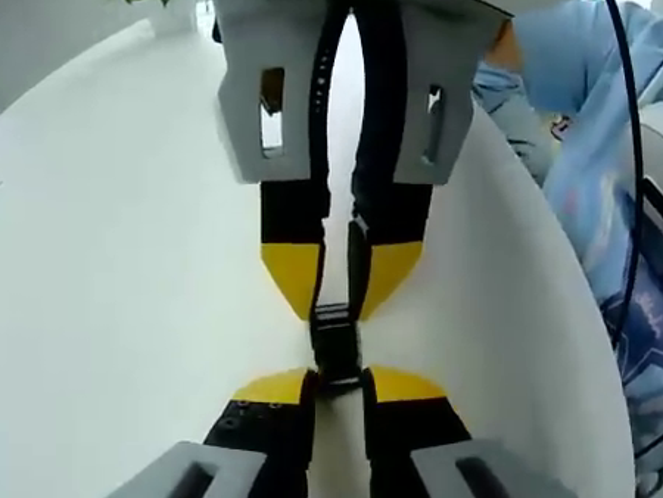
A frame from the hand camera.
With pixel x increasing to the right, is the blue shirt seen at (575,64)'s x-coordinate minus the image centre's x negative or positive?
Positive
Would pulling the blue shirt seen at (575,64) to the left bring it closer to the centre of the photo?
Yes
